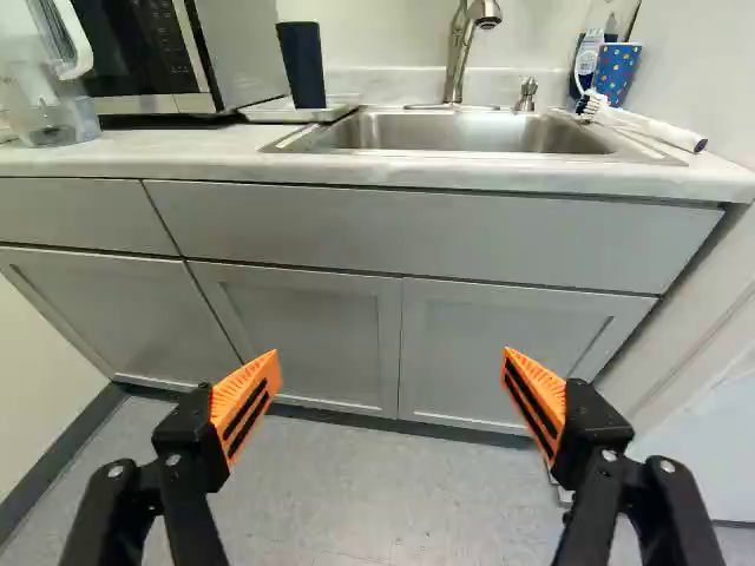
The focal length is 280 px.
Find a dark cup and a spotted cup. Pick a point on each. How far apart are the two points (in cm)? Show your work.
Dark cup: pixel (303, 65), depth: about 58.5 cm
Spotted cup: pixel (617, 73), depth: about 62.6 cm
Difference in the image plane: about 70.5 cm
Depth difference = 62.6 - 58.5 = 4.1 cm
Distance = sqrt(difference in the image plane^2 + depth difference^2) = sqrt(70.5^2 + 4.1^2) = 70.6 cm
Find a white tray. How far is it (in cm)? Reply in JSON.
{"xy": [262, 113], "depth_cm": 61.9}
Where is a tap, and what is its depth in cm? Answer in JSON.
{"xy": [457, 65], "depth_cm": 77.0}
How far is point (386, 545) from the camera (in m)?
0.743
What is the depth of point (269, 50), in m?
0.667
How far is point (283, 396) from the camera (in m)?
0.930
